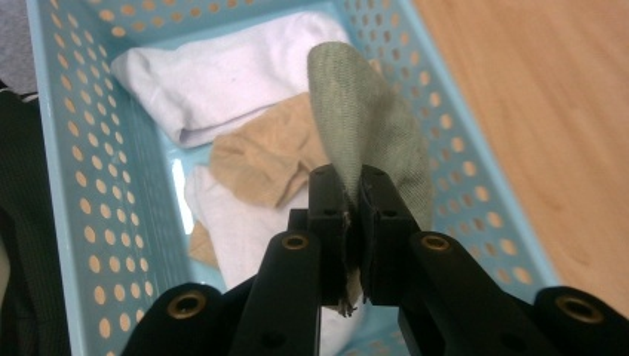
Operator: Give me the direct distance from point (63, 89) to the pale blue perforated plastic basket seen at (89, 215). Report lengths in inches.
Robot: 2.9
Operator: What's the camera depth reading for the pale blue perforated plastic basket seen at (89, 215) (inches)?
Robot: 6.4
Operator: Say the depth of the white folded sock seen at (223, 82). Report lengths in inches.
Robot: 9.7
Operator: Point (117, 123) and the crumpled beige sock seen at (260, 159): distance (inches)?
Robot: 4.1
